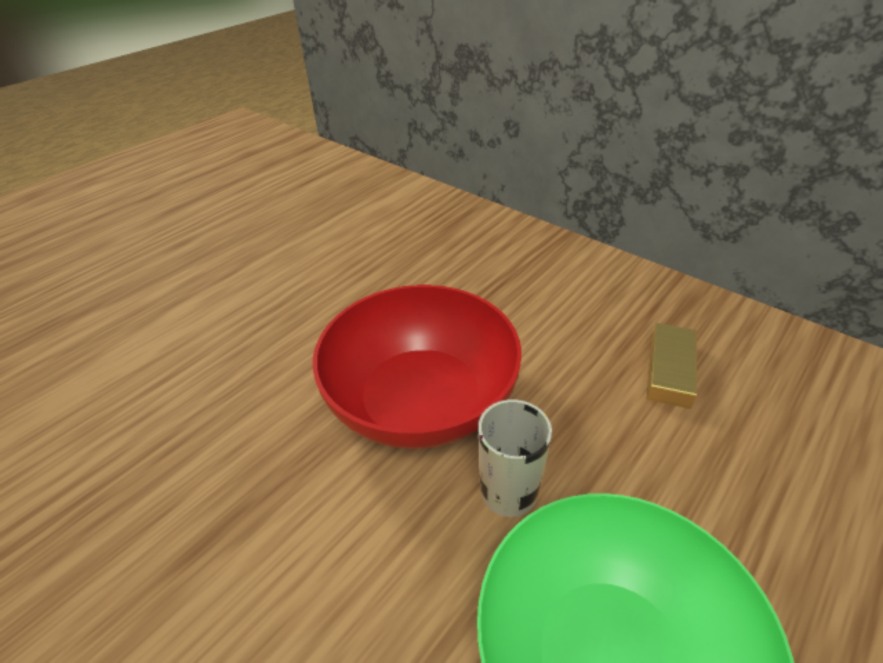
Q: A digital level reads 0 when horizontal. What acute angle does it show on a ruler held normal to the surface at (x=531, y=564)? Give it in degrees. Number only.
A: 49
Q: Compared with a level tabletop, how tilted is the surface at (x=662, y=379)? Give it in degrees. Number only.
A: 1
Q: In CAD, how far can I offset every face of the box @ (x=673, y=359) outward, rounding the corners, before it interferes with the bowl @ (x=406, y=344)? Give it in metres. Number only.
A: 0.104
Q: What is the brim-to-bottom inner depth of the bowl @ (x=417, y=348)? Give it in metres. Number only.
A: 0.047
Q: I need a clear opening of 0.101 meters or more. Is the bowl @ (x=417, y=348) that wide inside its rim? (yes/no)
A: yes
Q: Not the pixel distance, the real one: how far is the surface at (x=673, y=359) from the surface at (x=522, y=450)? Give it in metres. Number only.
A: 0.157
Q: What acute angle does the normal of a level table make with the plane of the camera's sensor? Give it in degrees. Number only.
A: 43
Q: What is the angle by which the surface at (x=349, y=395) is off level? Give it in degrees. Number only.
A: 42
